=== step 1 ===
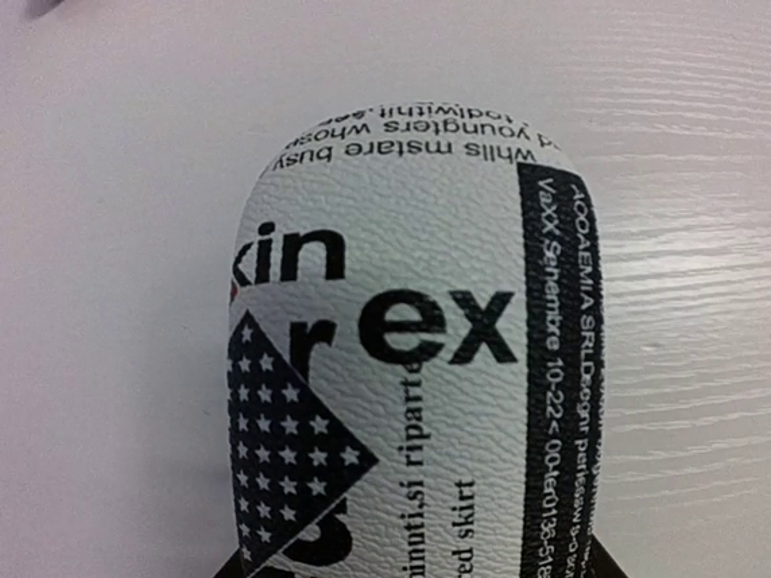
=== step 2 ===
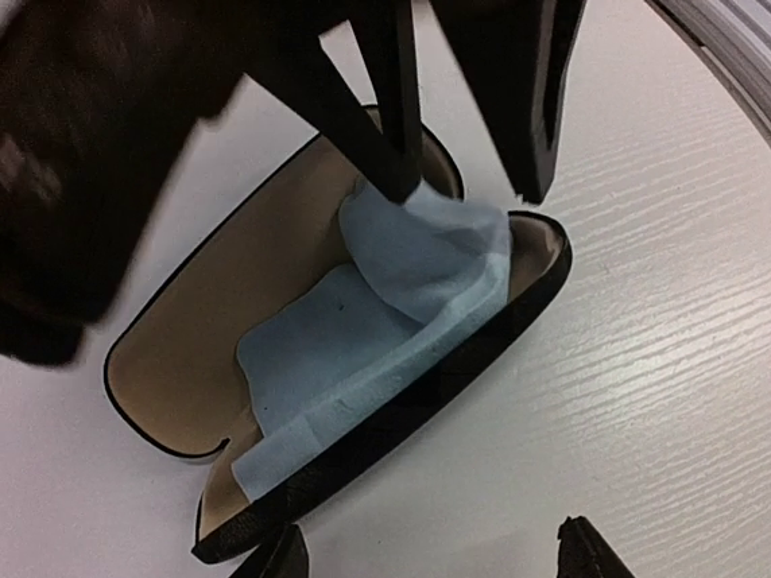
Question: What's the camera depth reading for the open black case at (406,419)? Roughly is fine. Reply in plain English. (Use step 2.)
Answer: Approximately 12 cm.

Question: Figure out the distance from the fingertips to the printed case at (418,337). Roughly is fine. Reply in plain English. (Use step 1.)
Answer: About 6 cm.

